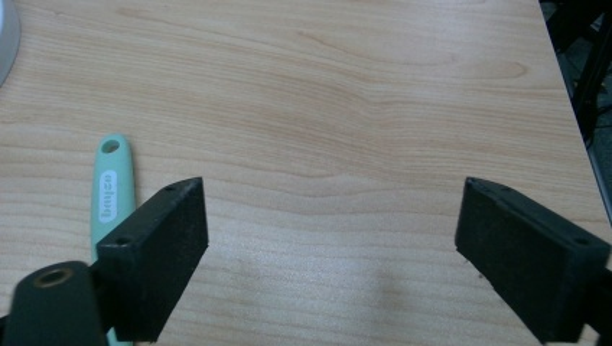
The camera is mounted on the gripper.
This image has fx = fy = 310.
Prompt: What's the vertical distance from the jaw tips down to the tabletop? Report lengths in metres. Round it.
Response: The drop is 0.03 m.

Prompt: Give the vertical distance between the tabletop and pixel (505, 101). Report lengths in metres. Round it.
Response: It's 0.00 m up.

